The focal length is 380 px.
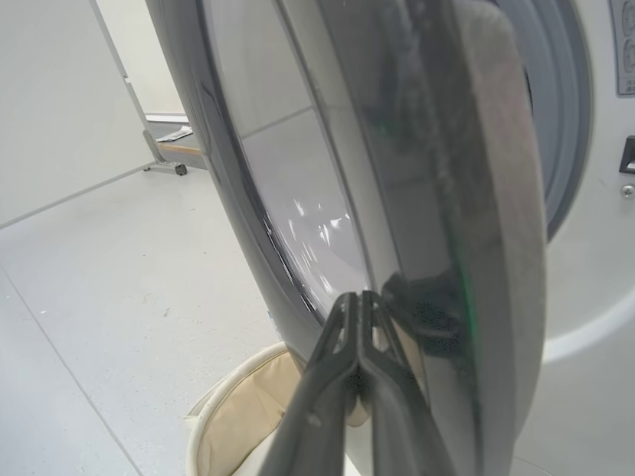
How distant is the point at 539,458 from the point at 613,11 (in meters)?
0.397

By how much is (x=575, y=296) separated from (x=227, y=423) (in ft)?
1.473

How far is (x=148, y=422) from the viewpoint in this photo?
725 mm

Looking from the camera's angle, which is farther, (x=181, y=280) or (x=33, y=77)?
(x=33, y=77)

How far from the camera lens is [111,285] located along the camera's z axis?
1.242 m

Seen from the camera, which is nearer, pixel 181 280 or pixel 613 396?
pixel 613 396

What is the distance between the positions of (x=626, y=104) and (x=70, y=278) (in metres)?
1.539

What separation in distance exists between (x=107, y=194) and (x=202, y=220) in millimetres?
879

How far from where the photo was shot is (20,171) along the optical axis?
181.2 centimetres

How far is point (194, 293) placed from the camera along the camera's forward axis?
1098mm

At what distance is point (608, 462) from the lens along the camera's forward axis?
29.4cm

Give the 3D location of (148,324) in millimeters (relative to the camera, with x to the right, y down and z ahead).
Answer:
(-432, 225, 1013)

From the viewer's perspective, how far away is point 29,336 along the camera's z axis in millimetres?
1084

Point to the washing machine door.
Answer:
(407,143)

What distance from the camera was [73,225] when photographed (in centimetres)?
179.3

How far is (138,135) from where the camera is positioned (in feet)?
7.090

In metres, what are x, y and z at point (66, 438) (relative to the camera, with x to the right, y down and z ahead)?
(-0.472, 0.378, 0.735)

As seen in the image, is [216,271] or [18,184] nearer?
[216,271]
